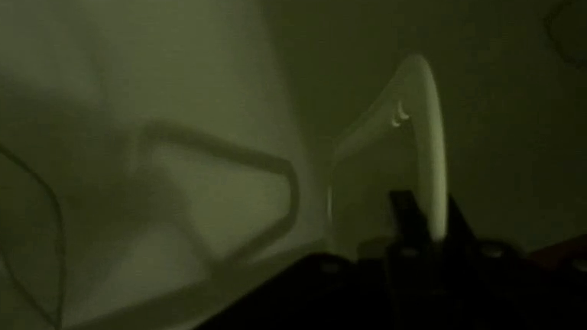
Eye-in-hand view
what is distance of the surface at (x=92, y=77) to the camera
No need to be exact. -> 25 inches
Work out how far the surface at (x=67, y=79) is from the camera's viewpoint. No need to be exact. -> 25 inches
Compute the norm of the vector from the surface at (x=271, y=276) to the surface at (x=38, y=169). No need to be exact. -> 11 inches
How far away from the viewer does the surface at (x=555, y=181) sit? No need to be exact. -> 24 inches
So how far is the surface at (x=67, y=79) from the surface at (x=269, y=25)? No need to be exact. -> 9 inches
Roughly how far is the surface at (x=51, y=246) from the surface at (x=555, y=181) in the actual scene? No need to be exact. -> 22 inches
How far back from the lens is the surface at (x=38, y=169)? No need to be exact. -> 25 inches
